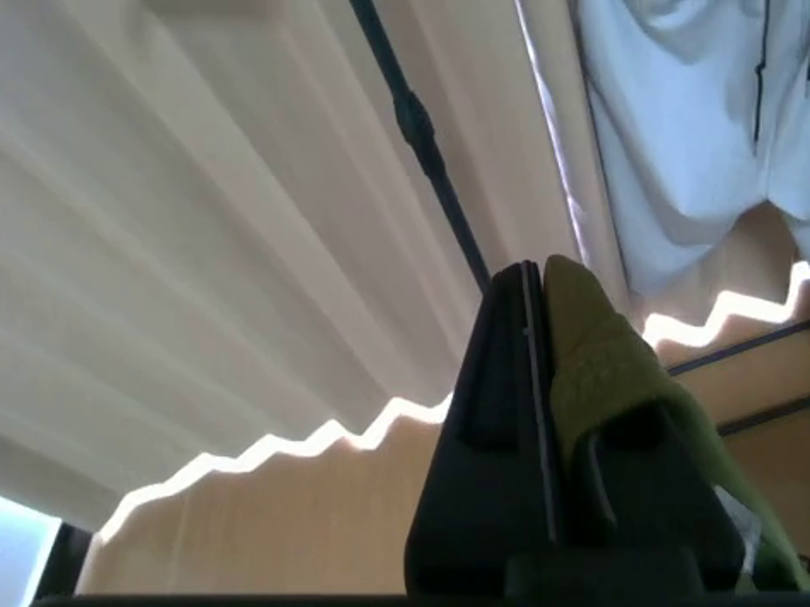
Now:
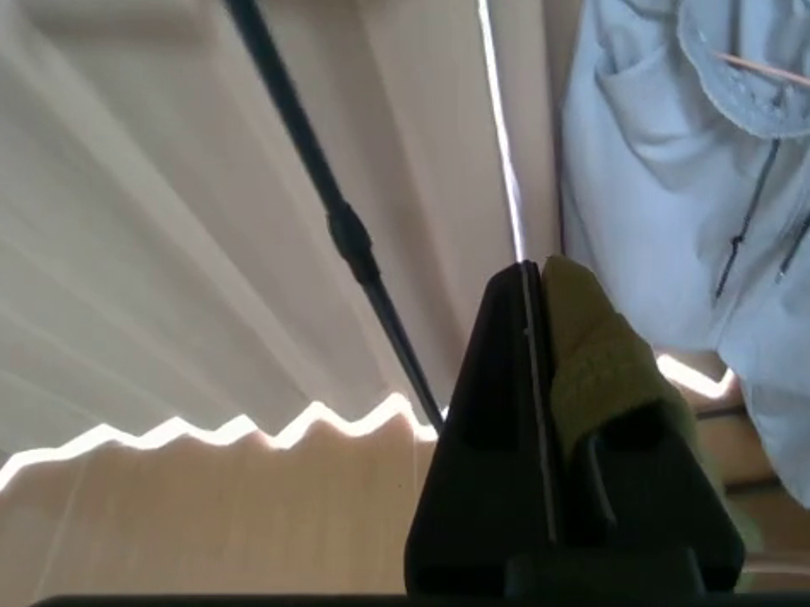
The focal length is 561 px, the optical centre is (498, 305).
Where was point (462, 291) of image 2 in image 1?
[515, 235]
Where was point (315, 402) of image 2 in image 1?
[395, 398]
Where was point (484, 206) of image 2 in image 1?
[522, 131]
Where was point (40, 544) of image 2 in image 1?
[162, 579]
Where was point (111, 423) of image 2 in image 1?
[211, 449]
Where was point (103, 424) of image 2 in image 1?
[203, 453]
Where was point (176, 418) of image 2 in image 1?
[269, 434]
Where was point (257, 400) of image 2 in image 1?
[343, 398]
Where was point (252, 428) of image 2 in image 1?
[339, 433]
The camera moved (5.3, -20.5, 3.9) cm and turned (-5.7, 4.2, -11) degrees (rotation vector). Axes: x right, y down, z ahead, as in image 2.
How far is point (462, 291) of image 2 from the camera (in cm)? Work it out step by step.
Same point in image 1: (515, 235)
Lens distortion: small
Without the rotation = (515, 235) rotated by (5.7, -4.2, 11) degrees = (493, 178)
Disparity in y = 178 − 291 = -113 px
Pixels from centre = 178 − 305 = -127 px
Depth = (focal length × move down − pixels from centre × move ahead) / disparity = (561 × (-20.5) − (-127) × 3.9) / (-113) = (-11500.5 − (-495.3)) / (-113) = -11005.2 / (-113) = 97.4 cm
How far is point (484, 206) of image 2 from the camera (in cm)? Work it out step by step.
Same point in image 1: (522, 131)
Lens distortion: small
Without the rotation = (522, 131) rotated by (5.7, -4.2, 11) degrees = (521, 73)
Disparity in y = 73 − 206 = -133 px
Pixels from centre = 73 − 305 = -232 px
Depth = (focal length × move down − pixels from centre × move ahead) / disparity = (561 × (-20.5) − (-232) × 3.9) / (-133) = (-11500.5 − (-904.8)) / (-133) = -10595.7 / (-133) = 79.7 cm
